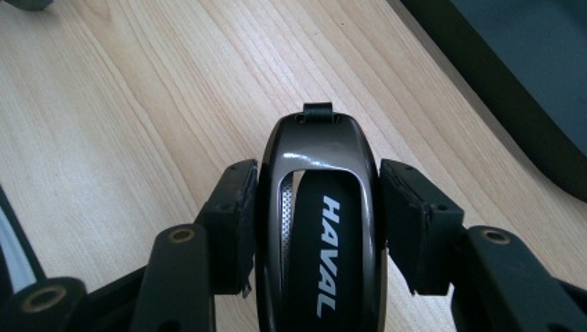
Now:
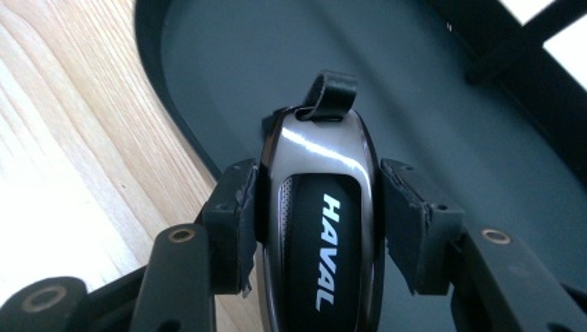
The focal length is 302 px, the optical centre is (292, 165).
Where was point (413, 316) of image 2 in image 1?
[570, 128]
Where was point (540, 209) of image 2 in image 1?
out of view
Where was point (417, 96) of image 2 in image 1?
out of view
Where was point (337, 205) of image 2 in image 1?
moved
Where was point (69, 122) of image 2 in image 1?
out of view
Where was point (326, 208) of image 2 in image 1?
moved
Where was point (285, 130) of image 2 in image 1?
moved
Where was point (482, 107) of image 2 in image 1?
out of view
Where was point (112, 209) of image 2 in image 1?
[335, 39]
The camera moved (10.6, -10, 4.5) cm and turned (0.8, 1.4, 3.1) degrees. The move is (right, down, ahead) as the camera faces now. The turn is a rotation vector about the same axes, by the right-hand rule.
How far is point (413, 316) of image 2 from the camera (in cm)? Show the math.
Same point in image 1: (570, 128)
Lens distortion: small
Without the rotation = (570, 128) rotated by (-0.8, -1.4, -3.1) degrees = (554, 119)
Parallax in y = 119 - 316 = -197 px
Pixels from centre = 119 - 165 = -46 px
Depth = (focal length * move down - pixels from centre * move ahead) / parallax = (302 * (-10) - (-46) * 4.5) / (-197) = (-3020 - (-207)) / (-197) = -2813 / (-197) = 14.3 cm
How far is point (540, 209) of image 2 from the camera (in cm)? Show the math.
Same point in image 1: out of view, so can't triangulate
Estimated depth: about 15.1 cm
